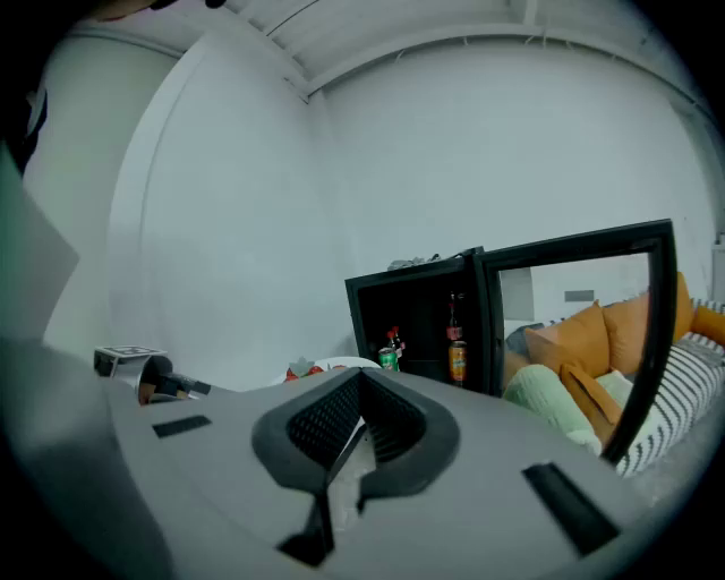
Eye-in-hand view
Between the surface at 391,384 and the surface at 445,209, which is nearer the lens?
the surface at 391,384

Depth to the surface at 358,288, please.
483 mm

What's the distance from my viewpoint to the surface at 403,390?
76 mm

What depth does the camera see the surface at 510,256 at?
270 mm

